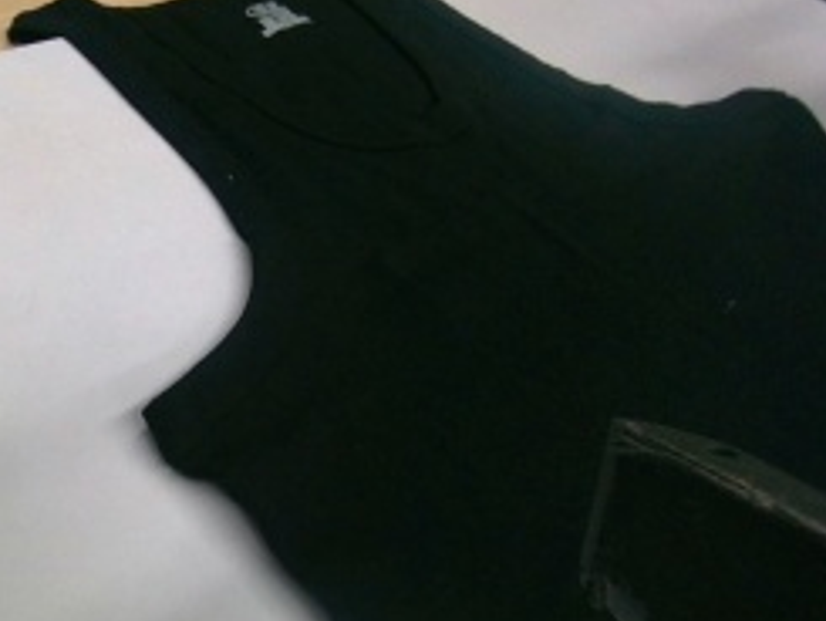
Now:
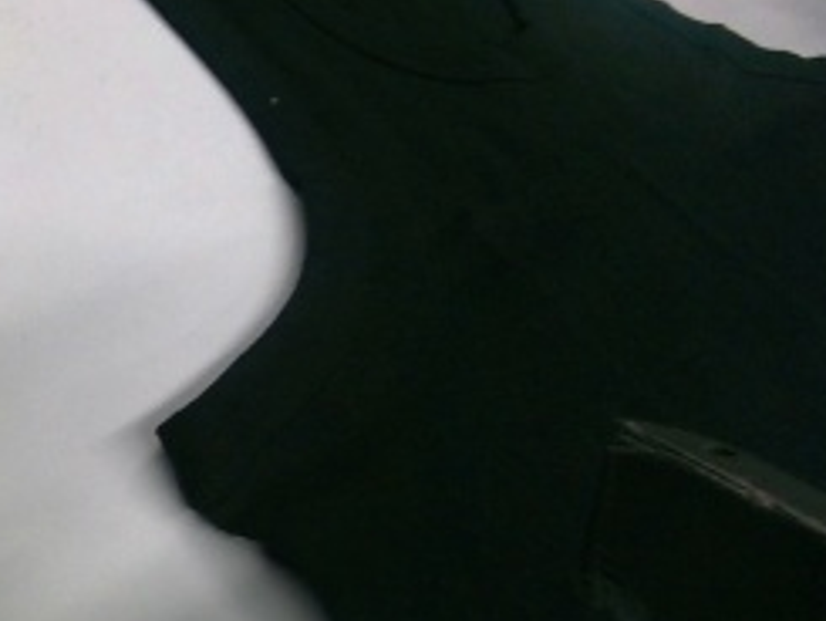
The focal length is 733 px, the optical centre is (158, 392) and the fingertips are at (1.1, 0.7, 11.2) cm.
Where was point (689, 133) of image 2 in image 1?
[573, 176]
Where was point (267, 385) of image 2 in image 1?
[219, 381]
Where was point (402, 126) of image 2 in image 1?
[332, 189]
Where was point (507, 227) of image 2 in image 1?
[413, 261]
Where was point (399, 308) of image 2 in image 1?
[321, 325]
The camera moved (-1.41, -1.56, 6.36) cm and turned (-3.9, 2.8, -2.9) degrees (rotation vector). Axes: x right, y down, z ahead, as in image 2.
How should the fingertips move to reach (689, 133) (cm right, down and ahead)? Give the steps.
In image 1: (573, 176)
Lens distortion: small
Corrected for the turn = (573, 176) rotated by (3.9, -2.8, 2.9) degrees = (547, 148)
Shift in x = 547 − 689 = -142 px
Pixels from centre = 547 − 158 = 389 px
Depth = (focal length × move right − pixels from centre × move ahead) ÷ shift = (733 × (-1.41) − 389 × 6.36) ÷ (-142) = (-1033.53 − 2474.04) ÷ (-142) = -3507.57 ÷ (-142) = 24.7 cm
Right of the camera ≈ 18.2 cm
Down from the camera ≈ -8.8 cm
Offset = (right, down, depth) − fingertips = (18.2, -8.8, 24.7) − (1.1, 0.7, 11.2) = (17.1, -9.5, 13.5) cm
Between the fingers? no
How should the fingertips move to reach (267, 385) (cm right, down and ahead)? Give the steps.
In image 1: (219, 381)
Lens distortion: small
Corrected for the turn = (219, 381) rotated by (3.9, -2.8, 2.9) degrees = (185, 333)
Shift in x = 185 − 267 = -82 px
Pixels from centre = 185 − 158 = 27 px
Depth = (focal length × move right − pixels from centre × move ahead) ÷ shift = (733 × (-1.41) − 27 × 6.36) ÷ (-82) = (-1033.53 − 171.72) ÷ (-82) = -1205.25 ÷ (-82) = 14.7 cm
Right of the camera = (x − centre x) × depth ÷ focal length = (267 − 158) × 14.7 ÷ 733 = 2.2 cm
Down from the camera = (y − centre y) × depth ÷ focal length = (385 − 392) × 14.7 ÷ 733 = -0.1 cm
Offset = (right, down, depth) − fingertips = (2.2, -0.1, 14.7) − (1.1, 0.7, 11.2) = (1.1, -0.8, 3.5) cm
Between the fingers? no
